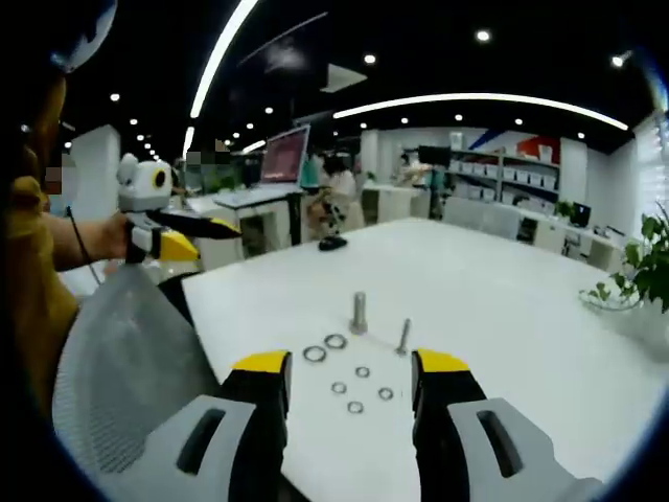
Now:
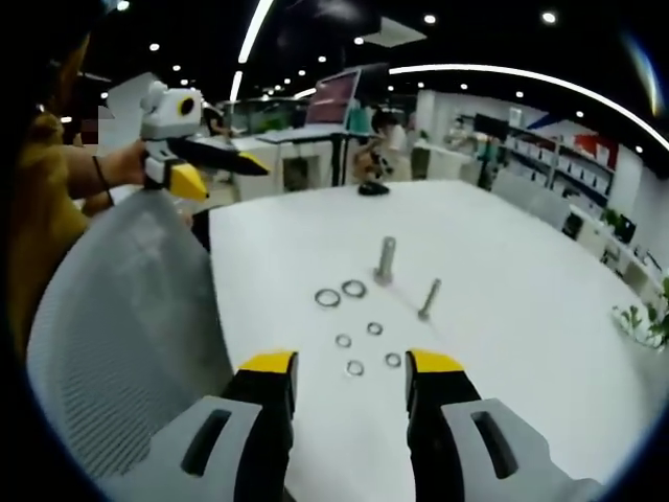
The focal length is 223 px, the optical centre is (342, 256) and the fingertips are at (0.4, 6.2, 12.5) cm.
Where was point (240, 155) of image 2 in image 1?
[213, 221]
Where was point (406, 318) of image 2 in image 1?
[387, 357]
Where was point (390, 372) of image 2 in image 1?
[385, 404]
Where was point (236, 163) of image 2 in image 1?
[211, 230]
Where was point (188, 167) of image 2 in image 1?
[175, 233]
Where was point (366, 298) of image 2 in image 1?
[347, 348]
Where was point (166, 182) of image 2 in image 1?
[155, 249]
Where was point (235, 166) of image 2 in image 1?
[211, 233]
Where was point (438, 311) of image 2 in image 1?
[414, 345]
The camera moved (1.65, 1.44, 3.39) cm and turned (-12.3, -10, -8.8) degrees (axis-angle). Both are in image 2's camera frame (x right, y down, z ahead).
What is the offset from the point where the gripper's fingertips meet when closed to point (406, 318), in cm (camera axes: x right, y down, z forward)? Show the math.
Same point in image 1: (387, 357)
Lens distortion: small
Corrected for the turn = (387, 357) rotated by (12.3, 10, 8.8) degrees = (412, 315)
Parallax in x = 412 - 406 = 6 px, too small to triangulate
Estimated depth ≈ 25.9 cm
Right of the camera ≈ 7.8 cm
Down from the camera ≈ 7.7 cm
From the fingertips = (right, down, depth) - fingertips = (7.8, 7.7, 25.9) - (0.4, 6.2, 12.5) = (7.4, 1.5, 13.4) cm
Would closing now pinch that exact spot? no
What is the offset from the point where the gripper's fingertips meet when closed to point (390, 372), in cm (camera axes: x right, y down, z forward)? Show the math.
Same point in image 1: (385, 404)
Lens distortion: too large to triangulate
Estimated depth ≈ 19.7 cm
Right of the camera ≈ 4.8 cm
Down from the camera ≈ 11.7 cm
From the fingertips = (right, down, depth) - fingertips = (4.8, 11.7, 19.7) - (0.4, 6.2, 12.5) = (4.4, 5.5, 7.2) cm
Would closing now pinch that exact spot? no
